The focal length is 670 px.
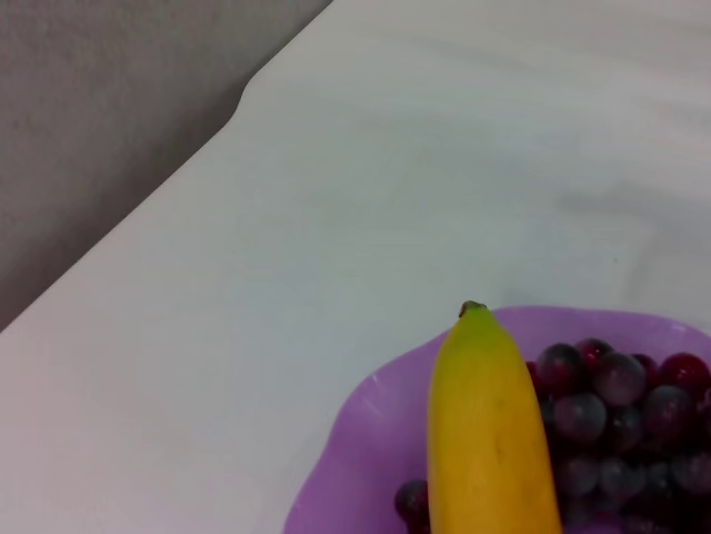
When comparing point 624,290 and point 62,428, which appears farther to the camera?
point 62,428

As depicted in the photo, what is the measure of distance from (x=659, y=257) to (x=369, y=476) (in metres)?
0.186

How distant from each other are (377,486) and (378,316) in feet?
0.368

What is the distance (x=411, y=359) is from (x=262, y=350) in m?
0.121

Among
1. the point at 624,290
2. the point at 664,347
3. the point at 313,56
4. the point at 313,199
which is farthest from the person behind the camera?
the point at 313,56

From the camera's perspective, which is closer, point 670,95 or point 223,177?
point 670,95

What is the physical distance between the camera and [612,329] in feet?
0.986

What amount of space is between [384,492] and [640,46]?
0.332 metres

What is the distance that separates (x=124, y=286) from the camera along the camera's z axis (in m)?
0.484

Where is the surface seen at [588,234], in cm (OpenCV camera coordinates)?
(13.1, -2.0, 37.3)

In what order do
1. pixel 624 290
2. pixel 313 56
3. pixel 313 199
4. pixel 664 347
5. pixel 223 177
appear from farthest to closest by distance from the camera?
pixel 313 56 > pixel 223 177 > pixel 313 199 > pixel 624 290 > pixel 664 347

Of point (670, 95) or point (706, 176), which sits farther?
point (670, 95)

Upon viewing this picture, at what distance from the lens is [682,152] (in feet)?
1.257

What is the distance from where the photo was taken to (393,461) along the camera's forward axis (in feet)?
1.004

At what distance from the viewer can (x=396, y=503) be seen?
298 millimetres

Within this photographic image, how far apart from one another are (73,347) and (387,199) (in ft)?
0.771

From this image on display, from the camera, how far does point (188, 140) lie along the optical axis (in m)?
0.578

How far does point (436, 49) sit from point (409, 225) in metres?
0.173

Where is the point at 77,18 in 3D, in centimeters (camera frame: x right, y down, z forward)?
(-18.7, -17.4, 47.3)

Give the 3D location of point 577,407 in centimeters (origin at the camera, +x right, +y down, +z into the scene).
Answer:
(8.4, 5.0, 24.9)

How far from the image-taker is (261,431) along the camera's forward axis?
371 mm

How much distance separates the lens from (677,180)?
373mm

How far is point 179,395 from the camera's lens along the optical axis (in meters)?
0.407
